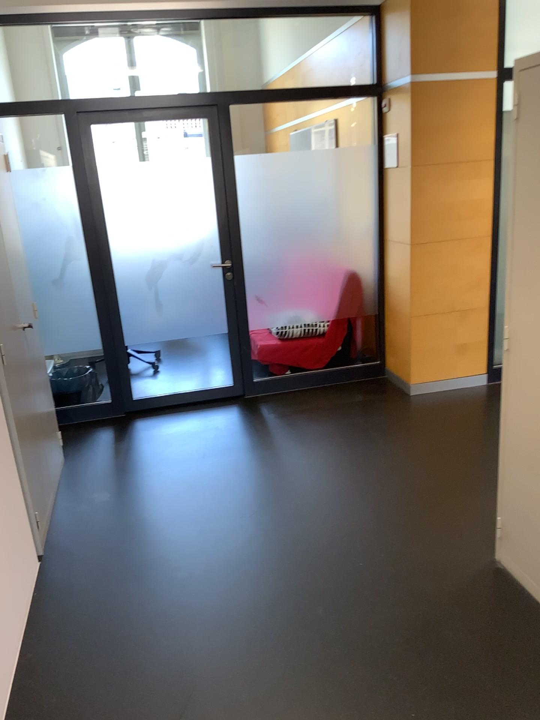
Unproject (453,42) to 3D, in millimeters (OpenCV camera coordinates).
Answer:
(1146, -1930, 3721)

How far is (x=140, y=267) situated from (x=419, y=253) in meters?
1.92

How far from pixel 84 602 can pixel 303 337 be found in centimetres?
268

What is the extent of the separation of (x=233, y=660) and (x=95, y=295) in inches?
109

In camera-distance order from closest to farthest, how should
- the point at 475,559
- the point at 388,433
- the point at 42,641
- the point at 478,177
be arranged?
the point at 42,641, the point at 475,559, the point at 388,433, the point at 478,177

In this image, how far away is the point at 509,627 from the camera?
6.93 ft

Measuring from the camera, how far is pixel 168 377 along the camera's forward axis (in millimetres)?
4523

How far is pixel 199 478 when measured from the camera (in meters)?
3.34

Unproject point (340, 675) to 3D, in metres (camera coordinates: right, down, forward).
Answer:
(0.24, 1.06, 1.96)

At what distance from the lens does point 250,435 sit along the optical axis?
3.84m

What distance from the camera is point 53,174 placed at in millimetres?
3891

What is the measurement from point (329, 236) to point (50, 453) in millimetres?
2446

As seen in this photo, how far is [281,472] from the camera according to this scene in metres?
3.34

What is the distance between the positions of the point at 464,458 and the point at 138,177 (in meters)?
2.74

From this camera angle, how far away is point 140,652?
212cm

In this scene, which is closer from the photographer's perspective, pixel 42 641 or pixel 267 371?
pixel 42 641

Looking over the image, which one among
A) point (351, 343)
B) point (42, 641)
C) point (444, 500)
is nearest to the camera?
point (42, 641)

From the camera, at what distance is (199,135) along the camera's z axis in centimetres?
403

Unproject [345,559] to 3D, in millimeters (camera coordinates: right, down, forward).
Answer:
(329, 886, 2549)

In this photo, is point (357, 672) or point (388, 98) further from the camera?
point (388, 98)

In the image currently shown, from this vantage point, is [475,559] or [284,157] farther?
[284,157]

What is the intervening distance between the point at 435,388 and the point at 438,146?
1.67 m

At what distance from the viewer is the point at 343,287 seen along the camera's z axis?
14.9 feet
